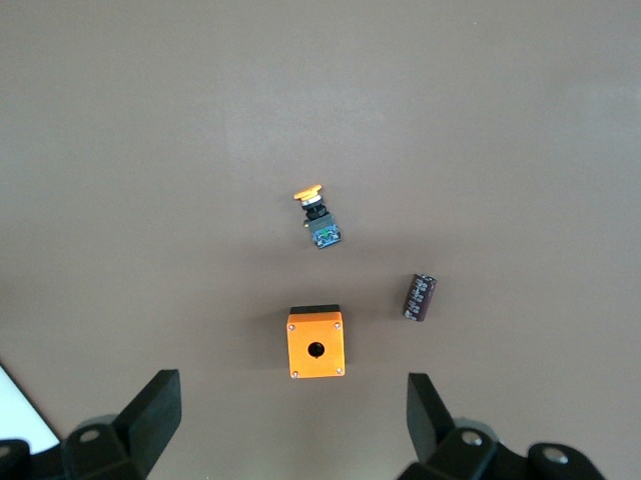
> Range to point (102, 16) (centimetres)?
48.7 cm
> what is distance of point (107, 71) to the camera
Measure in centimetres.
49.9 cm
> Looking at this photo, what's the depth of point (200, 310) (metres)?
0.558 m
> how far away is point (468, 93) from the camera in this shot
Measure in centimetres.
50.9 cm
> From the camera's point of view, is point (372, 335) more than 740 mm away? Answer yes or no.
No
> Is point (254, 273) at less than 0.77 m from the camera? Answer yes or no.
Yes
